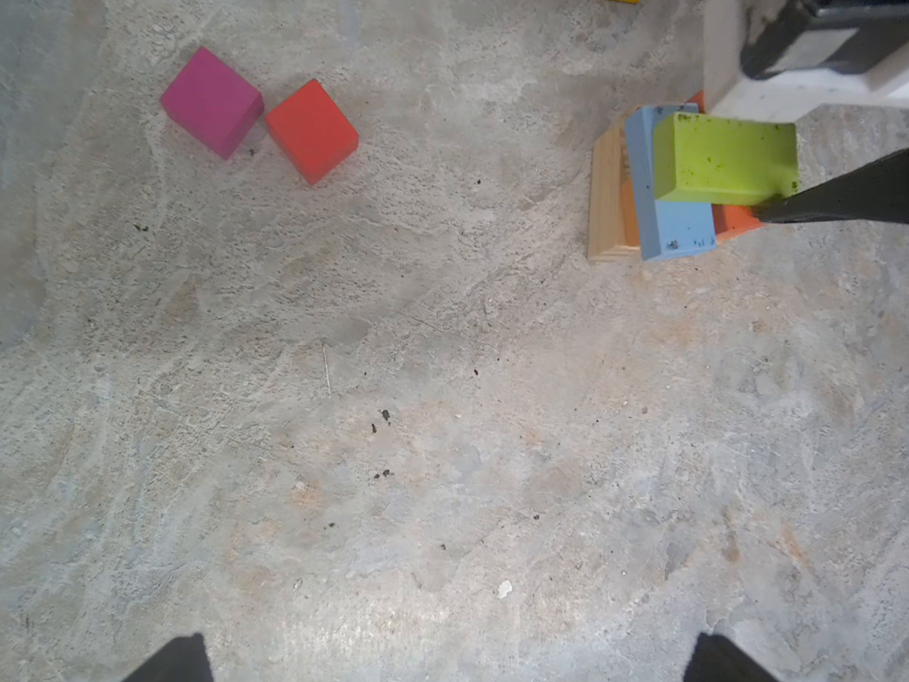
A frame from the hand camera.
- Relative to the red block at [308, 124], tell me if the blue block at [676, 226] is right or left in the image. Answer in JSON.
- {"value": "right"}
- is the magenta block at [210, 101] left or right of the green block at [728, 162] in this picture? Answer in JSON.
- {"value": "left"}
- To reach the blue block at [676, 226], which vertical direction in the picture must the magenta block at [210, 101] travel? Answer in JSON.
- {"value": "down"}
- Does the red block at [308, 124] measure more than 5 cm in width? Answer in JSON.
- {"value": false}
